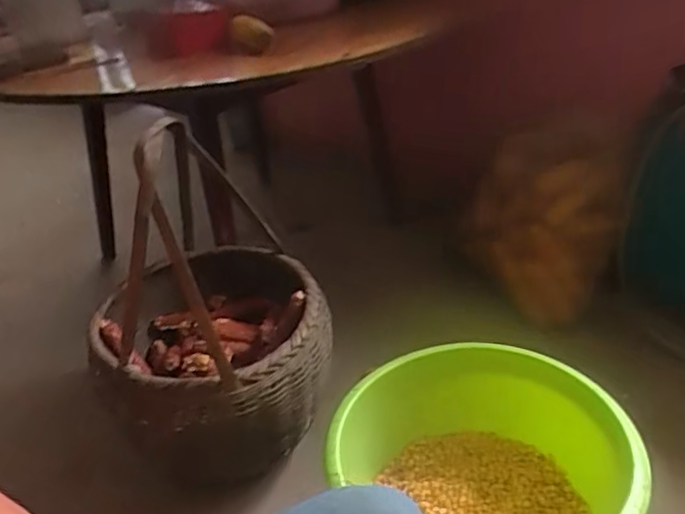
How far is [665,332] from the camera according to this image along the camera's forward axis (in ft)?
3.981

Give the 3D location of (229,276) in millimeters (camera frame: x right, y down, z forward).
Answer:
(-217, 37, 1127)

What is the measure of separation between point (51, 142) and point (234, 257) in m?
0.721

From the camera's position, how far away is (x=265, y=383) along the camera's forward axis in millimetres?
844

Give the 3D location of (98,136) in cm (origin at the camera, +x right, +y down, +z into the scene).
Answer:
(-62.3, -30.7, 150.1)

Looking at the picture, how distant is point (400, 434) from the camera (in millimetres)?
913

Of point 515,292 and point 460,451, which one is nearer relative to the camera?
point 460,451

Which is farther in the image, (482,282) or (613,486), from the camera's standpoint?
(482,282)

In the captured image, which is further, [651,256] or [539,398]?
[651,256]

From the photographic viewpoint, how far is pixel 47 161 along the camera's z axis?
1512mm

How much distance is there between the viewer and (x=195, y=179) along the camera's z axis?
107.4cm

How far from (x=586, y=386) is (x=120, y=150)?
124.0 cm

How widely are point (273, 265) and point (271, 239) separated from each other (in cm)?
4.7

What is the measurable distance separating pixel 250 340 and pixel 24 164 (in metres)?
0.910

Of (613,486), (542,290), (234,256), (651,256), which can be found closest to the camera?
(613,486)

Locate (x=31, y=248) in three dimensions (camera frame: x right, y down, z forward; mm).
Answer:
(-810, -22, 1532)

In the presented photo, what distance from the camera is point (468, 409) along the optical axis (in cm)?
86.5

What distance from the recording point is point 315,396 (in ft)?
3.146

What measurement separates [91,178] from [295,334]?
947mm

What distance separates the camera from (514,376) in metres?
0.808

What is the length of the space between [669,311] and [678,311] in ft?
0.064

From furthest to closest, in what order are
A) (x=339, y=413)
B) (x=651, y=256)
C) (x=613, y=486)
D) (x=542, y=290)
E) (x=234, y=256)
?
1. (x=542, y=290)
2. (x=651, y=256)
3. (x=234, y=256)
4. (x=613, y=486)
5. (x=339, y=413)

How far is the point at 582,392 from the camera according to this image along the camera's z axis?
0.763 m
